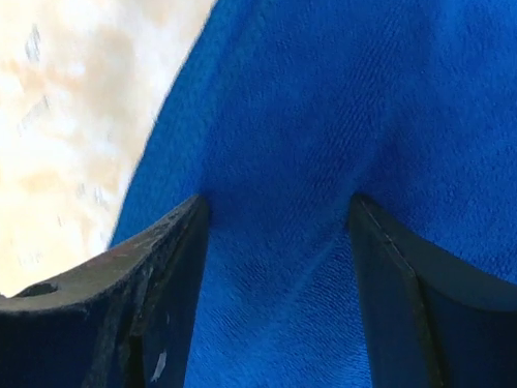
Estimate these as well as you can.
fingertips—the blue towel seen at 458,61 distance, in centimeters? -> Looks like 7.1 cm.
